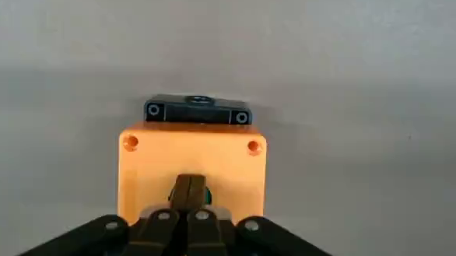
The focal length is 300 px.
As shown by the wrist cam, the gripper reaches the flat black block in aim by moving up.
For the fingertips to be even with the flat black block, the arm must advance 4.2 cm.
